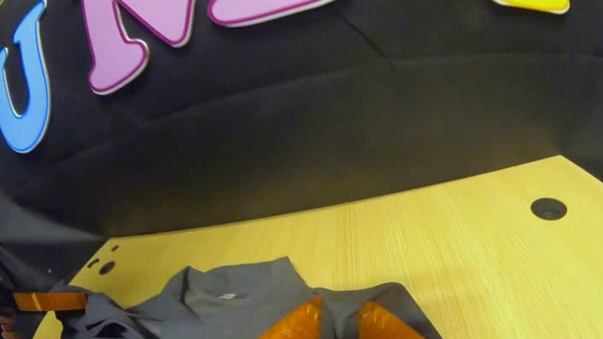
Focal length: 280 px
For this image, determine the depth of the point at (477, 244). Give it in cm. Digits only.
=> 24.7
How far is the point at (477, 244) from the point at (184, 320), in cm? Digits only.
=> 36.8
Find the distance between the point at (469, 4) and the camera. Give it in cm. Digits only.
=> 21.8
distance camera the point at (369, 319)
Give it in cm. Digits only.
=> 10.7
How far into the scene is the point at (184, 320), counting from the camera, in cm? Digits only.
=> 27.1
